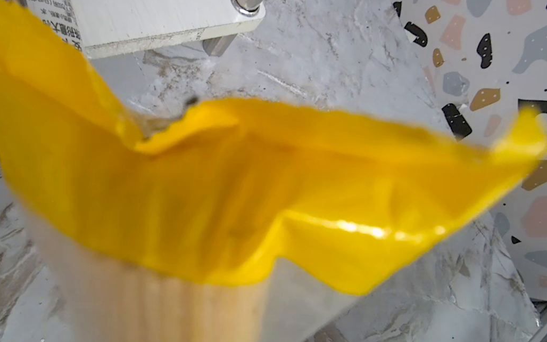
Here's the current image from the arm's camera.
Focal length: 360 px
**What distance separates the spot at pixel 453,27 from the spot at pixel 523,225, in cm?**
About 29.7 centimetres.

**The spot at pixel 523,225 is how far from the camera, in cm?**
About 64.0 centimetres.

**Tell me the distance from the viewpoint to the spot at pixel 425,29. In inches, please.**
About 26.4 inches.

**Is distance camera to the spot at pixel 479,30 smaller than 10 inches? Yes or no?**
No.

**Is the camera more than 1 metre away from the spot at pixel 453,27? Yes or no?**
No.

